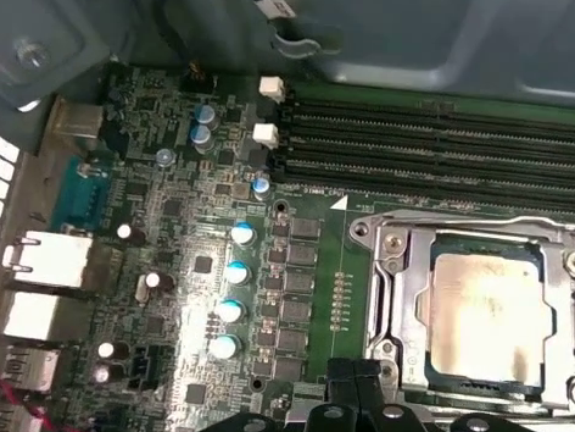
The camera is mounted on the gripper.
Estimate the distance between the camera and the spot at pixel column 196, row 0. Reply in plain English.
The depth of the spot at pixel column 196, row 0 is 16.6 centimetres.
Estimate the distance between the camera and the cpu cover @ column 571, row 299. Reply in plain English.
The depth of the cpu cover @ column 571, row 299 is 17.0 centimetres.
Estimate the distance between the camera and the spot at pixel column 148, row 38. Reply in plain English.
The depth of the spot at pixel column 148, row 38 is 18.9 centimetres.
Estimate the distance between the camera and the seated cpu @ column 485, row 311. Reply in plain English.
The depth of the seated cpu @ column 485, row 311 is 17.0 centimetres.
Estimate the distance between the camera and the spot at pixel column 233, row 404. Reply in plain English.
The depth of the spot at pixel column 233, row 404 is 17.6 centimetres.
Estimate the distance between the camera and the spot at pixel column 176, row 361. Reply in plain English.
The depth of the spot at pixel column 176, row 361 is 18.1 centimetres.
